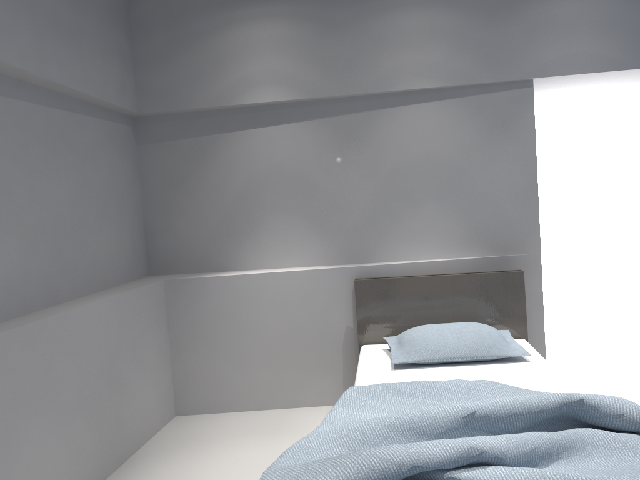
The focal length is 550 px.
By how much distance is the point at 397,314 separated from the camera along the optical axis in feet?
11.3

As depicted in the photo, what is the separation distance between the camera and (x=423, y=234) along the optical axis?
3628 mm

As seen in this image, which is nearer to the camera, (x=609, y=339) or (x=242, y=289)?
(x=242, y=289)

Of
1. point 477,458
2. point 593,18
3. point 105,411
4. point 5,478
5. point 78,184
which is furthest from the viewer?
point 593,18

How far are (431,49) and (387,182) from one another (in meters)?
0.87

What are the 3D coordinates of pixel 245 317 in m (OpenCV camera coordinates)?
(-0.48, 0.50, 3.58)

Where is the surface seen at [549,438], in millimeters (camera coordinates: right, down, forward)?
(714, 617, 1723)

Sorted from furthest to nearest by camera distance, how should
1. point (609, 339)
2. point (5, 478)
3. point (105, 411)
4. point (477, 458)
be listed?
point (609, 339) → point (105, 411) → point (5, 478) → point (477, 458)

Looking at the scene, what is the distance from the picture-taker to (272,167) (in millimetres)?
3715

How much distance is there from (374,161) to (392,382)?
1524 mm

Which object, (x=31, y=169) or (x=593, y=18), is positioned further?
(x=593, y=18)

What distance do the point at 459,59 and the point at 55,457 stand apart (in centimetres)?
310

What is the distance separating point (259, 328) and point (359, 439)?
69.8 inches

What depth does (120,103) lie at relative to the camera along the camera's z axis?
343 centimetres

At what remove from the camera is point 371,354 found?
322cm

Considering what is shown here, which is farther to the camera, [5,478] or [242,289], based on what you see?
[242,289]

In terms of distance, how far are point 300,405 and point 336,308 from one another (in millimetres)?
683

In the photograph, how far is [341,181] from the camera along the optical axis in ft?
12.0

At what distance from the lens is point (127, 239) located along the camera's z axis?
3.60 meters

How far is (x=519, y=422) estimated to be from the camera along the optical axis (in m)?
1.89

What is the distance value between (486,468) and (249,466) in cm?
158

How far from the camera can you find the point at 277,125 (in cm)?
369

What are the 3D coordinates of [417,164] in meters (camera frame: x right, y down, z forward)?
(0.64, -0.49, 3.60)
